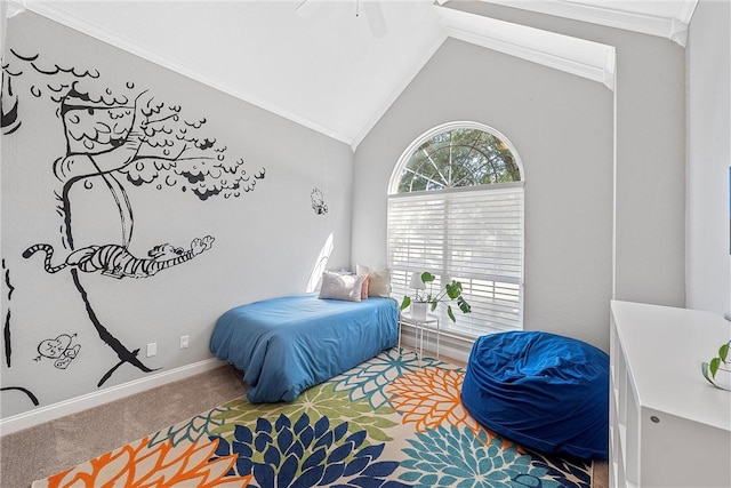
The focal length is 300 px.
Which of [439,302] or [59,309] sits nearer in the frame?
[59,309]

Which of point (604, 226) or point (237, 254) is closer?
point (604, 226)

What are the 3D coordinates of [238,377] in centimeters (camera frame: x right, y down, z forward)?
(-117, 122, 271)

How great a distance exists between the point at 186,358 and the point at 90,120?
2028 millimetres

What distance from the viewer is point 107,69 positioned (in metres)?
2.22

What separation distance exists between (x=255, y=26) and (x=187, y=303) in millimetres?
2481

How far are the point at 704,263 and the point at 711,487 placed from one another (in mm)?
1406

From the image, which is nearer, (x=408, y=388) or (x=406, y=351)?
(x=408, y=388)

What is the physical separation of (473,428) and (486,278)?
58.1 inches

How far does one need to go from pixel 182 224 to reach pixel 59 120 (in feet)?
3.32

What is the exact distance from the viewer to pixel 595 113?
8.13ft

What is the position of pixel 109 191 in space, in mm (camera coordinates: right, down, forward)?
(-1930, -396, 2232)

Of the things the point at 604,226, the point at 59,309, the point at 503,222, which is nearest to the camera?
the point at 59,309

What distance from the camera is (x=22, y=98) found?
6.23 ft

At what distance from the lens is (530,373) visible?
203 centimetres

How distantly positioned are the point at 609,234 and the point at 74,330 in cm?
412

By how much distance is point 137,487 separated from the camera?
1.53m

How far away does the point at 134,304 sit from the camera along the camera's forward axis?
2369 millimetres

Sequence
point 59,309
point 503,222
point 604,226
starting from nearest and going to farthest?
point 59,309, point 604,226, point 503,222

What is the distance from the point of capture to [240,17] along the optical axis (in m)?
2.44

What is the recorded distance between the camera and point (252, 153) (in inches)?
122

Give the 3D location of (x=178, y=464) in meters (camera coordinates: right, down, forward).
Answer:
(-1.05, 1.25, 1.67)

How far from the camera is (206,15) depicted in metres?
2.33
